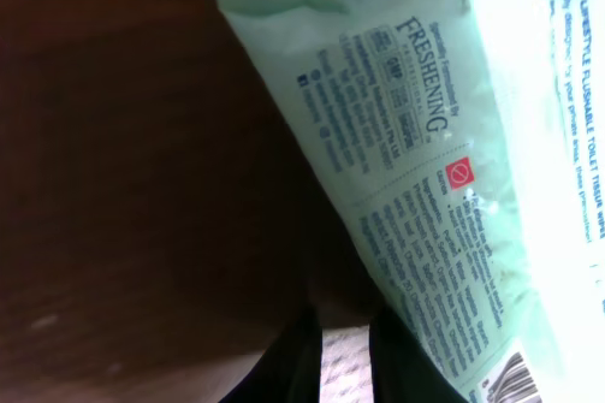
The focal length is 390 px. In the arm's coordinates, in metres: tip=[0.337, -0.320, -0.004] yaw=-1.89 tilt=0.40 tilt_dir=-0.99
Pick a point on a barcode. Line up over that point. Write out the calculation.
Barcode: pixel (520, 383)
Where the gripper would land: (333, 316)
Gap right in the picture ≈ 0.043 m
Gap up in the picture ≈ -0.015 m
Picture right, in the arm's axes = (cos(yaw), sin(yaw)) = (cos(-1.89), sin(-1.89)) = (-0.314, -0.949)
Picture up, in the arm's axes = (-sin(yaw), cos(yaw)) = (0.949, -0.314)
Move = gap right · picture right + gap up · picture up = 0.043 · (-0.314, -0.949) + (-0.015) · (0.949, -0.314) = (-0.028, -0.036) m
New position = tip + move = (0.337, -0.320) + (-0.028, -0.036) = (0.309, -0.356) m
Distance to move = √((-0.028)² + (-0.036)²) = 0.046 m
Already lined up (within 0.02 m)? 0.046 ≥ 0.02, so no
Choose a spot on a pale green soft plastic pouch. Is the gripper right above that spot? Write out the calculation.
Pale green soft plastic pouch: pixel (431, 132)
Where the gripper would land: (333, 316)
Gap right in the picture ≈ 0.012 m
Gap up in the picture ≈ 0.046 m
Picture right, in the arm's axes = (cos(yaw), sin(yaw)) = (cos(-1.89), sin(-1.89)) = (-0.314, -0.949)
Picture up, in the arm's axes = (-sin(yaw), cos(yaw)) = (0.949, -0.314)
Move = gap right · picture right + gap up · picture up = 0.012 · (-0.314, -0.949) + 0.046 · (0.949, -0.314) = (0.040, -0.026) m
New position = tip + move = (0.337, -0.320) + (0.040, -0.026) = (0.377, -0.346) m
Distance to move = √(0.040² + (-0.026)²) = 0.048 m
Lined up (within 0.02 m)? 0.048 ≥ 0.02, so no
